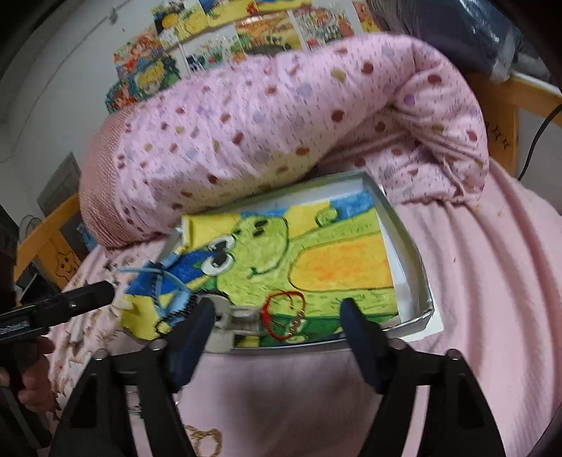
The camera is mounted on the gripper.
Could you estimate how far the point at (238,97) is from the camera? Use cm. 26.6 centimetres
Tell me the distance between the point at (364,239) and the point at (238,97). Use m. 0.269 metres
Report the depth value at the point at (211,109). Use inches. 11.2 inches
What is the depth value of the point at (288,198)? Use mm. 342 millimetres
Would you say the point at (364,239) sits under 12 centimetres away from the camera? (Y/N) N
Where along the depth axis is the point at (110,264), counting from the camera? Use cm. 42.6 centimetres
